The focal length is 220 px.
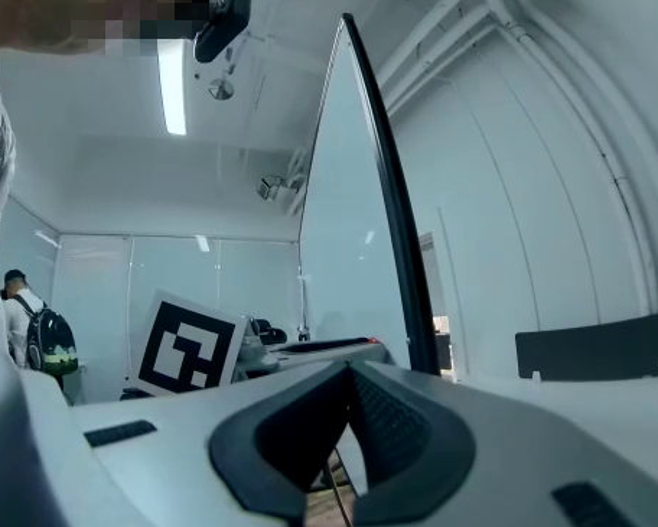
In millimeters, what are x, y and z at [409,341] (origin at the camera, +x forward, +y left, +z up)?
(153, -60, -59)

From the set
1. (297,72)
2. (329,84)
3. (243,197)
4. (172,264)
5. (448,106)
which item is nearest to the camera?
(329,84)

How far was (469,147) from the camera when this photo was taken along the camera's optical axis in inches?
44.86

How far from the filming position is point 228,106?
7.068 feet

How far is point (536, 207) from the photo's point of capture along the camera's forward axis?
796 mm

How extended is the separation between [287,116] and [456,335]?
2.941m

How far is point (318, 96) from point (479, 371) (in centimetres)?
300.4

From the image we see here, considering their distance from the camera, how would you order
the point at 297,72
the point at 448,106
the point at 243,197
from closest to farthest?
1. the point at 448,106
2. the point at 297,72
3. the point at 243,197

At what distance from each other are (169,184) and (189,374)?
353.7 centimetres

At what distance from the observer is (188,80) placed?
1710 mm

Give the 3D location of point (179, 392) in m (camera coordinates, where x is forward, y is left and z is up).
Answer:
(0.106, 0.089, -0.075)

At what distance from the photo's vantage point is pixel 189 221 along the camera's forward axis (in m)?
2.711

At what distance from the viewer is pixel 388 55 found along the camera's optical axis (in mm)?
1565

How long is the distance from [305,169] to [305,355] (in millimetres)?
2812

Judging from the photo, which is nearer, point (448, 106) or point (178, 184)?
point (448, 106)

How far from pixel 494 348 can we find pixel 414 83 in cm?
188.5

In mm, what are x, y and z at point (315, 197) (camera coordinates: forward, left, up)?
(588, 39, 183)

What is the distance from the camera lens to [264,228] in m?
3.157

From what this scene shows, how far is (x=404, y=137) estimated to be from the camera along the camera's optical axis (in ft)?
5.650

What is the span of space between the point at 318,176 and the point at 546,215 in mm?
1090

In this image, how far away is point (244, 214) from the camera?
120.63 inches

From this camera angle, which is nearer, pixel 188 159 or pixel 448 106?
pixel 448 106

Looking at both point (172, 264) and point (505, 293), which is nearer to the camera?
point (505, 293)
